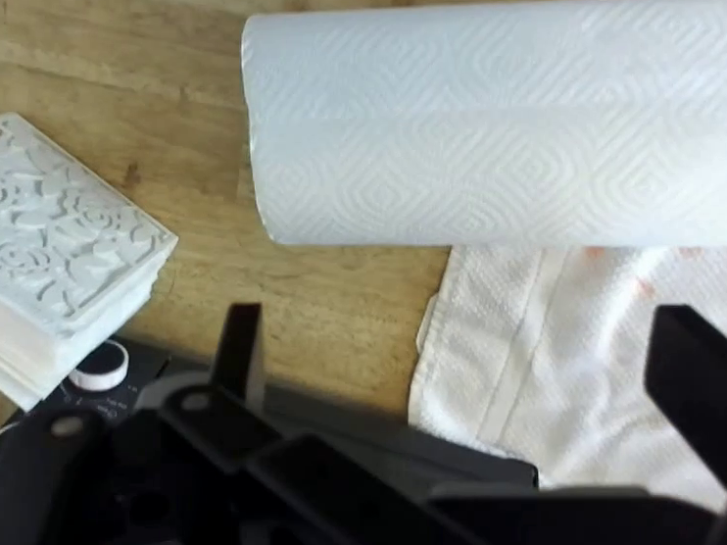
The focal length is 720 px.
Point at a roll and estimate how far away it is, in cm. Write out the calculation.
Location: (541, 122)
Edge pixels: (505, 4), (517, 243)
Size in pixels = sqrt((517 - 505)^2 + (243 - 4)^2) = 239 px
Real size: about 13.4 cm
Distance from the camera = focal length * real size / size in pixels = 720 * 13.4 / 239 = 40.4 cm
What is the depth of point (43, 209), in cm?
49.5
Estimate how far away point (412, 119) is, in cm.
40.6
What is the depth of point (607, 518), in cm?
9.2
